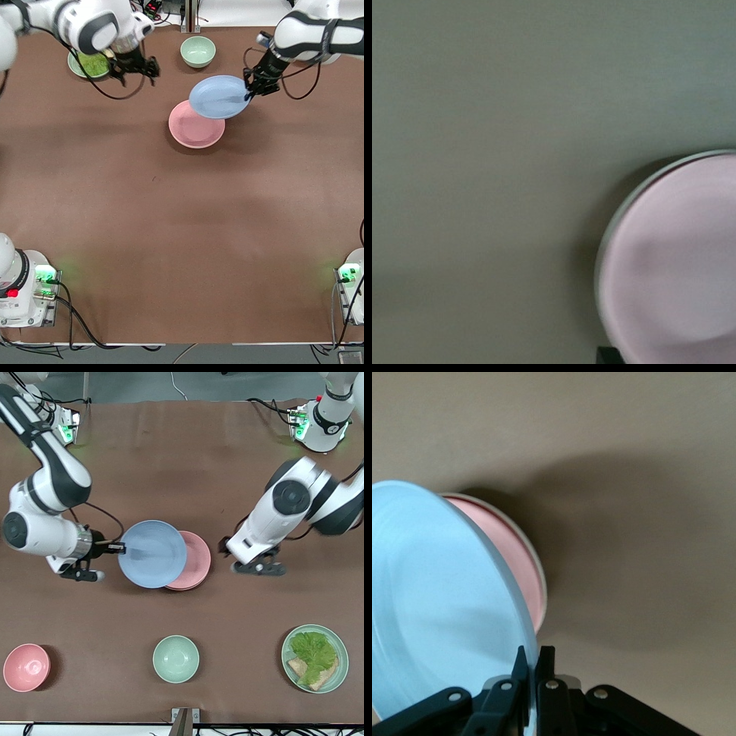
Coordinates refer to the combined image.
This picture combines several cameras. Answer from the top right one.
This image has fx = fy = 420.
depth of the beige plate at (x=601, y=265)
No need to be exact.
Approx. 33 cm

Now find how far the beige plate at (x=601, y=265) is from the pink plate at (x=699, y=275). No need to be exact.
Approx. 9 cm

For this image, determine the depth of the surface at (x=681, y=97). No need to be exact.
Approx. 36 cm

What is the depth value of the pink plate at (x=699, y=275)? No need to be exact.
Approx. 36 cm

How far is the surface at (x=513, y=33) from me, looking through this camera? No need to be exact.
Approx. 33 cm

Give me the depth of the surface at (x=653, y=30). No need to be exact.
Approx. 35 cm

